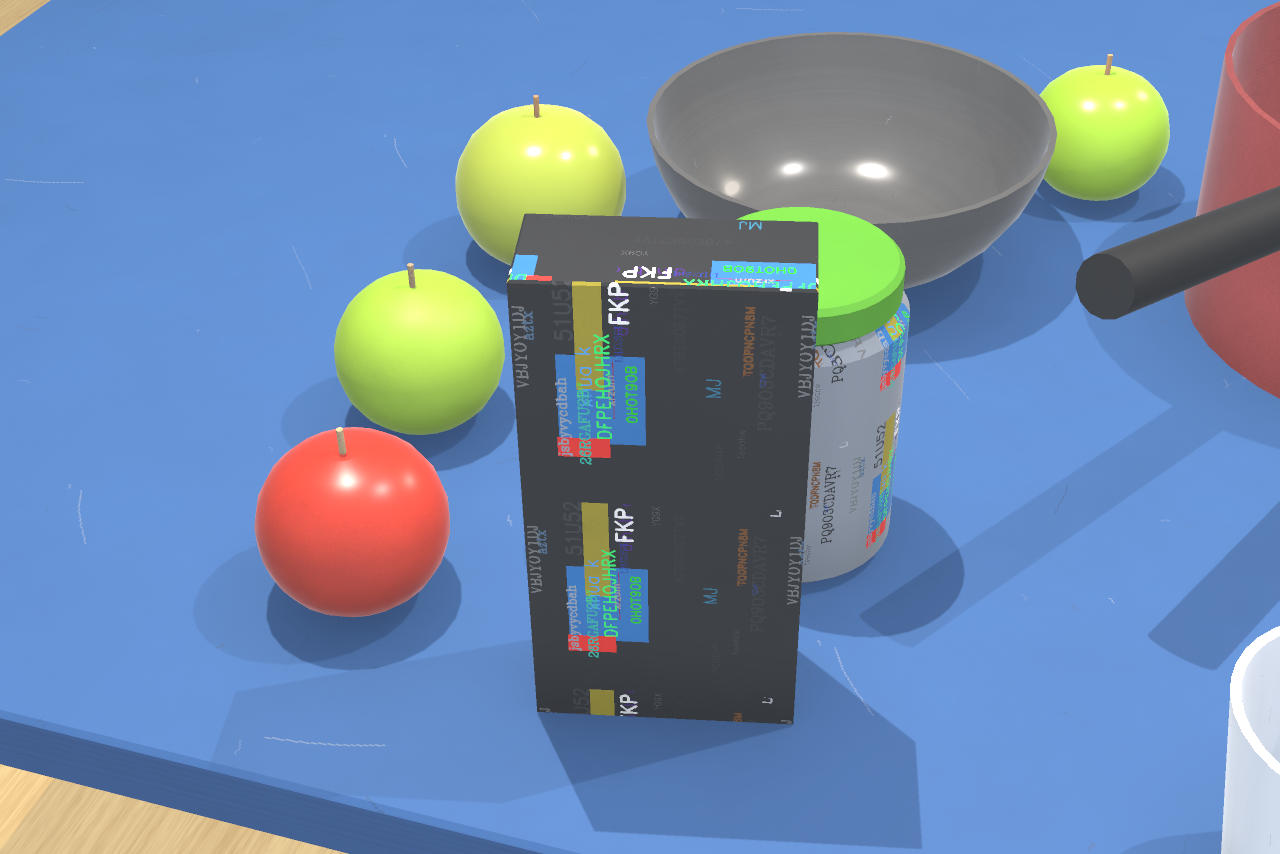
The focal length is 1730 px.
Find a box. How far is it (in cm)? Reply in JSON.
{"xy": [664, 459], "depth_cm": 52.2}
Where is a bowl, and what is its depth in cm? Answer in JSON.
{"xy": [857, 139], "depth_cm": 87.1}
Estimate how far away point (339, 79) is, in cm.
98.2
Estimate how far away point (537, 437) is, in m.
0.521
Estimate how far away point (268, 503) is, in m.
0.605
